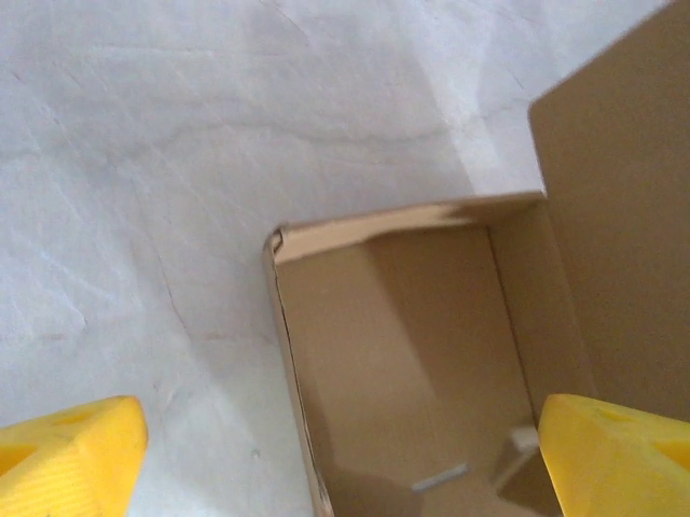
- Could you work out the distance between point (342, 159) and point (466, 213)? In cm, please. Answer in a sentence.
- The Euclidean distance from point (342, 159) to point (466, 213) measures 7.9 centimetres.
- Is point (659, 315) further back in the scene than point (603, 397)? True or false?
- false
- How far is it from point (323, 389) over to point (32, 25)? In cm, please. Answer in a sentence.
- The Euclidean distance from point (323, 389) to point (32, 25) measures 24.0 centimetres.
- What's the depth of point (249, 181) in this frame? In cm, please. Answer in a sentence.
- The distance from the camera to point (249, 181) is 23.5 centimetres.
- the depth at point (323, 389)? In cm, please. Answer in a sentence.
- The distance from the camera to point (323, 389) is 23.0 centimetres.
